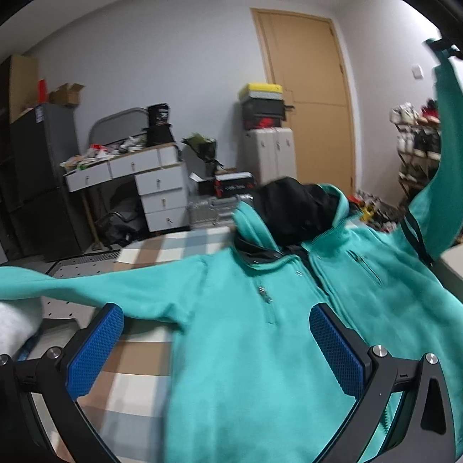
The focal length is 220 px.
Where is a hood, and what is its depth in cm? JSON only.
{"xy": [290, 213], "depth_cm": 40.9}
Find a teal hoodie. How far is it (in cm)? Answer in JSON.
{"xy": [256, 391], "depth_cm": 17.8}
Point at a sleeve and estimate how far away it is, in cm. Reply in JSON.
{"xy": [167, 291], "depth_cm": 32.5}
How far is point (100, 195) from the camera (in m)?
1.718
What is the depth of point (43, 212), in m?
1.337
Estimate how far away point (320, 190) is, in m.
0.441
